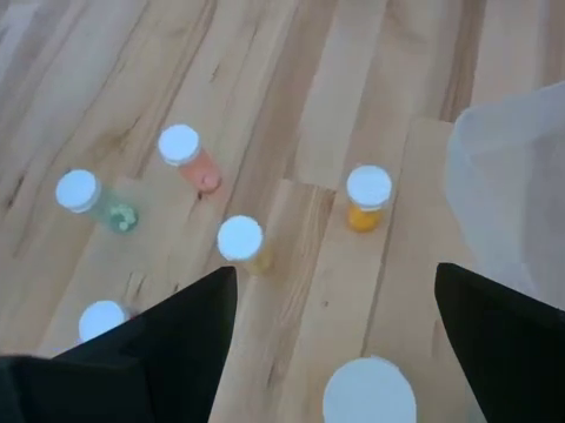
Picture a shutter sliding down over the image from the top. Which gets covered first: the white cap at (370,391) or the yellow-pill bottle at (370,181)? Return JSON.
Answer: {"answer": "the yellow-pill bottle"}
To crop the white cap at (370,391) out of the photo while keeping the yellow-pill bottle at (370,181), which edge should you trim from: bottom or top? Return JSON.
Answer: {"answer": "bottom"}
